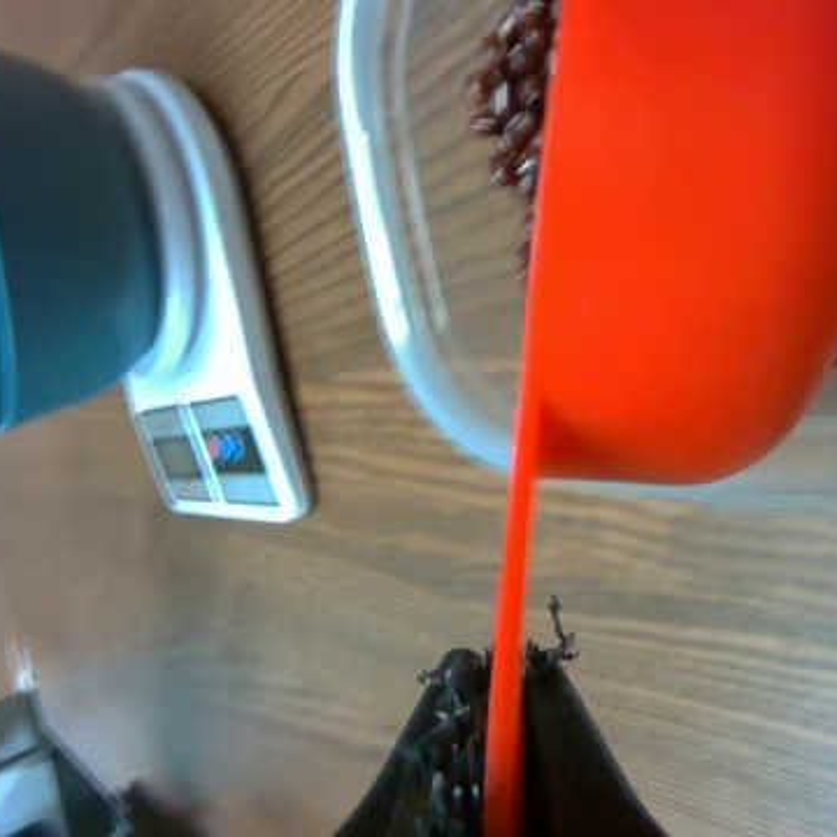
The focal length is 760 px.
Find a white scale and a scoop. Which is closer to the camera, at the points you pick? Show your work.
White scale: at (208, 398), depth: about 35.8 cm
Scoop: at (719, 112), depth: about 8.3 cm
Compare the depths: 8.3 < 35.8
Closer to the camera: scoop
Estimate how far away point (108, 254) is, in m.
0.295
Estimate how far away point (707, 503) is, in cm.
20.1
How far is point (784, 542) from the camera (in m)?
0.188
